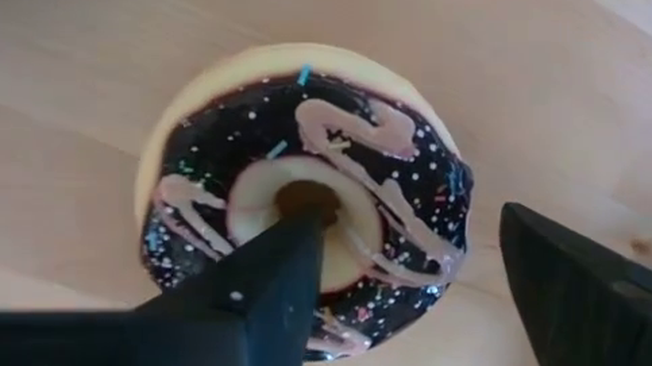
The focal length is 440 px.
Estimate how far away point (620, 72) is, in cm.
13.1
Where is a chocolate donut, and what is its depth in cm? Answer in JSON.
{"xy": [303, 197], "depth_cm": 9.7}
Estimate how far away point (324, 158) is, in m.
0.09
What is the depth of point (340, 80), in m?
0.09
